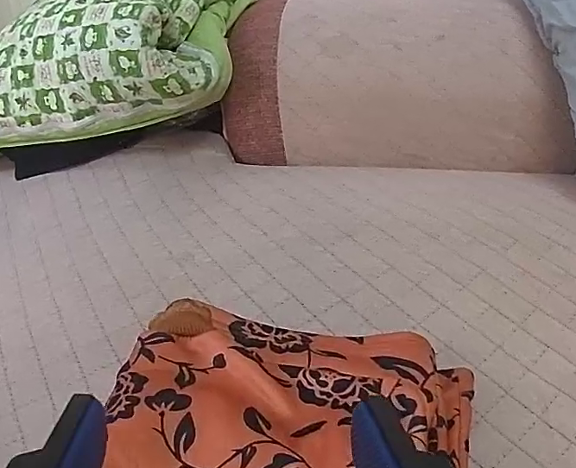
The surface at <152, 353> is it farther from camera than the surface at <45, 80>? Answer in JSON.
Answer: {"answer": false}
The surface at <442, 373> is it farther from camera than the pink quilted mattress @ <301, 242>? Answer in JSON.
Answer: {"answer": false}
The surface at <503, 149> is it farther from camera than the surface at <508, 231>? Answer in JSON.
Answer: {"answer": true}
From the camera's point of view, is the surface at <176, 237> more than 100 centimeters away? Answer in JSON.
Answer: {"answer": false}
